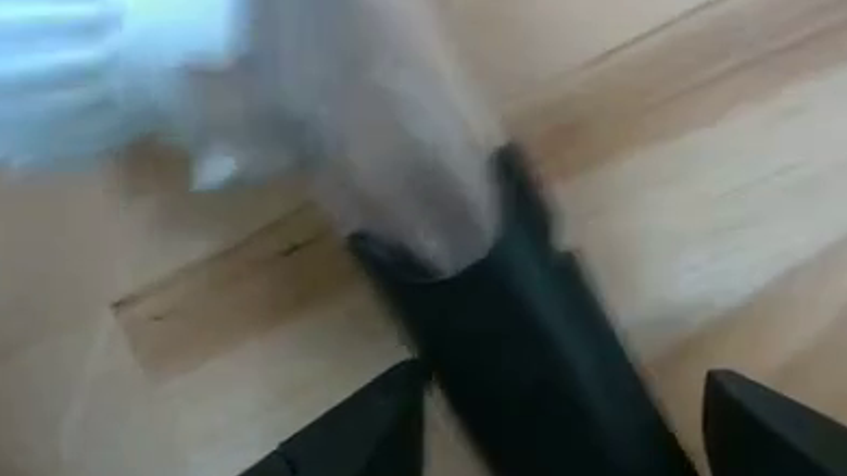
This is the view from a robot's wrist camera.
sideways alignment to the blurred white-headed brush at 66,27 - Left by 6.4 cm
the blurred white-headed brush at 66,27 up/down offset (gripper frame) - Up by 5.4 cm
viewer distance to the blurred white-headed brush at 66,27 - 8.4 cm
